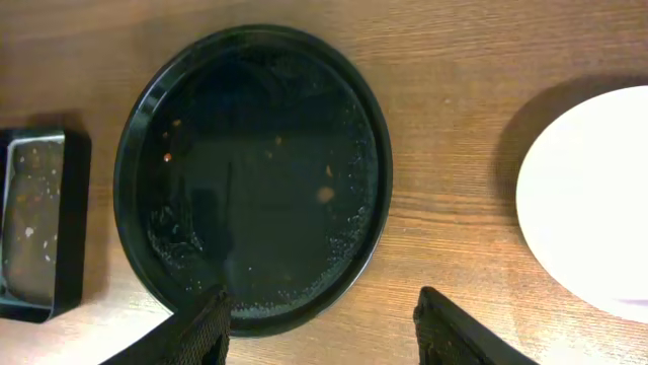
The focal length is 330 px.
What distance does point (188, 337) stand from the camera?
0.068m

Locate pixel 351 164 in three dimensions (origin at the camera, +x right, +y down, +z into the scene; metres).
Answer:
(0.034, -0.018, 0.360)

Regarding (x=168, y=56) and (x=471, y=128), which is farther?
(x=168, y=56)

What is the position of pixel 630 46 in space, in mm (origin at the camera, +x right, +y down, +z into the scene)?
(283, -124, 299)

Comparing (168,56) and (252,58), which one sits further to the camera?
(168,56)

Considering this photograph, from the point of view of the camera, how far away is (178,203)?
425 mm

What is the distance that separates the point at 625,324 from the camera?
279mm

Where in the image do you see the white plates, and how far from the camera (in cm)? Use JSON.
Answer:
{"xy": [588, 204], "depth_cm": 29.2}

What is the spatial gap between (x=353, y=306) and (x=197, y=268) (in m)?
0.198

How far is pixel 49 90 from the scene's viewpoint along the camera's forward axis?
53.2cm

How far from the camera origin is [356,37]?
0.381 m

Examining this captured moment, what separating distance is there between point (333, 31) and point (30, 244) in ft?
1.792

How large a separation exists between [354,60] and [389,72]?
43mm

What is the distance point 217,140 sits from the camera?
0.417m

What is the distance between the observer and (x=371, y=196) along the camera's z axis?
350 millimetres

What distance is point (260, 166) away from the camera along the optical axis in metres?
0.395

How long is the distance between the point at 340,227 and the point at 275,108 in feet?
0.529

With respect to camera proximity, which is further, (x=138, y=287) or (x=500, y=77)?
(x=138, y=287)
